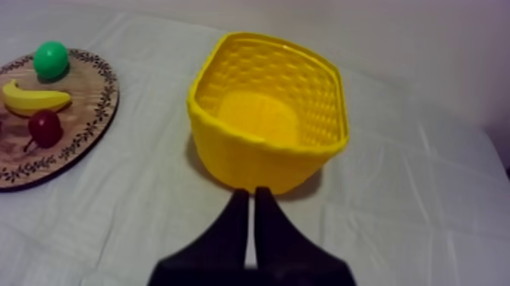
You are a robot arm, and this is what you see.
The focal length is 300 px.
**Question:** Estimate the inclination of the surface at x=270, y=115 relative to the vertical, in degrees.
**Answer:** 88 deg.

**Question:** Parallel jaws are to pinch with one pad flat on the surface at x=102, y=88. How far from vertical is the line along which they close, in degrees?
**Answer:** 6 deg.

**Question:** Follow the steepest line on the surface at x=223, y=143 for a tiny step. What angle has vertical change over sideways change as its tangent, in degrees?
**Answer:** 83 deg.

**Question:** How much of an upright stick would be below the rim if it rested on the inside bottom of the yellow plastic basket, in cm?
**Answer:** 10.5 centimetres.

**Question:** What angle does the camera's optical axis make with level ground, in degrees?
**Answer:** 47 deg.

